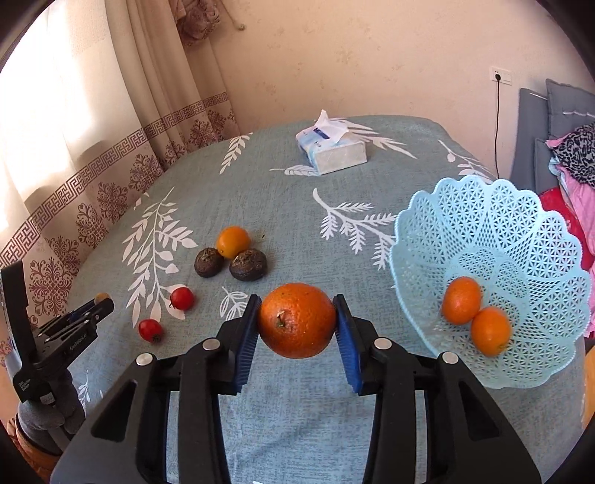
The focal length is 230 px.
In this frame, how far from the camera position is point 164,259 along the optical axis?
1.017 ft

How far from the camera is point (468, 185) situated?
0.630 ft

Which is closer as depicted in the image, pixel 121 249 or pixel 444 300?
pixel 444 300

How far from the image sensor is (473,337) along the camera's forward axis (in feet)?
0.408

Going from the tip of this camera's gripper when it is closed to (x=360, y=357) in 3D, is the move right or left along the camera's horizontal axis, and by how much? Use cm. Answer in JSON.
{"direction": "right", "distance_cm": 2.1}

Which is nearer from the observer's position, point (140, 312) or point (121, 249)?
point (140, 312)

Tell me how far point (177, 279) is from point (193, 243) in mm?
65

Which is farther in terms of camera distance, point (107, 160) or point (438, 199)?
point (107, 160)

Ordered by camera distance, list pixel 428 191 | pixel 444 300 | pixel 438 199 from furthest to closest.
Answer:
pixel 428 191 → pixel 438 199 → pixel 444 300

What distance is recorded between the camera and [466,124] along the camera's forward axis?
0.862 metres

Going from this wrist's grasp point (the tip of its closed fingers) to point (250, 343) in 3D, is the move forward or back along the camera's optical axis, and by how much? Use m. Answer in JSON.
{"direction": "back", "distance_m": 0.041}

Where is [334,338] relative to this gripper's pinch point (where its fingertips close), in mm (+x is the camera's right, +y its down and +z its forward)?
(31, 40, 42)

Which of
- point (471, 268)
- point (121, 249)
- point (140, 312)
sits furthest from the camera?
point (121, 249)

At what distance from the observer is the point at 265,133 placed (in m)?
0.528

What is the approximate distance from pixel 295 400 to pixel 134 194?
711 mm

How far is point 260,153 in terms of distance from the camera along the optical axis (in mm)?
484

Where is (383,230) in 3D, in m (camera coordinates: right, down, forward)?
(0.103, -0.016, 0.252)

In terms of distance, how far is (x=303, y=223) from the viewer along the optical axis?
29.1 centimetres

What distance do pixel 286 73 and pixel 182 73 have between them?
0.516 metres

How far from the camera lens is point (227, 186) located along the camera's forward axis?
41.3 cm

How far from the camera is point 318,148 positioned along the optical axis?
337 millimetres

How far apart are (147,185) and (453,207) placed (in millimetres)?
752

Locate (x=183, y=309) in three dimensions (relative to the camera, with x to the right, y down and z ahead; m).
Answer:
(-0.125, 0.073, 0.228)

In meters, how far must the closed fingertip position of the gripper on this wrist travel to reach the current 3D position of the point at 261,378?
0.086

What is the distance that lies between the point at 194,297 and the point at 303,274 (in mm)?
131

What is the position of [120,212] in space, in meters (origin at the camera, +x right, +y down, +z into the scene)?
(-0.522, -0.095, 0.535)
